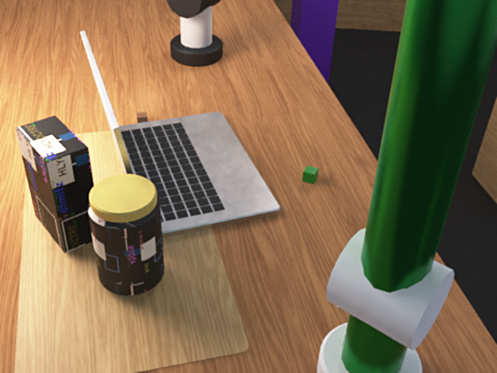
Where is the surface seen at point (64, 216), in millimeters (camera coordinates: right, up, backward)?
(-248, -40, -810)

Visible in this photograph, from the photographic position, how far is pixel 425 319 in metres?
0.574

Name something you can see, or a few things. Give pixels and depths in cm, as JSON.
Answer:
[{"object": "jar", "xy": [126, 234], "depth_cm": 71.7}, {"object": "laptop", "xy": [190, 167], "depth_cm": 100.0}]

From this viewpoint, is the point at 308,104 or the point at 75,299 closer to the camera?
the point at 75,299

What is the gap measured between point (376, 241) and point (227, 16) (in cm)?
114.3

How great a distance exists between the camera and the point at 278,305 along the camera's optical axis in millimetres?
788

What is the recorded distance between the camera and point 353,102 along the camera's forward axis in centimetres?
271.7

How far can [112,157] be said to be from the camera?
3.403ft

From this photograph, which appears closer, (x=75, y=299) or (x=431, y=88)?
(x=431, y=88)

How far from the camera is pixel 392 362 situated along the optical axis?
637 mm

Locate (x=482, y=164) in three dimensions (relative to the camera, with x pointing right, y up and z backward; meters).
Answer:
(0.865, 0.082, -2.227)

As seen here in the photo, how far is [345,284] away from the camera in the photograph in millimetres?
591

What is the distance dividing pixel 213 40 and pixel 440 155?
3.180ft

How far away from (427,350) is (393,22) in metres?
2.912

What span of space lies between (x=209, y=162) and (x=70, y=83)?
41.5 centimetres

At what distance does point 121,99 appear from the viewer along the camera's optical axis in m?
1.201

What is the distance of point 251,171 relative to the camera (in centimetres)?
100.0
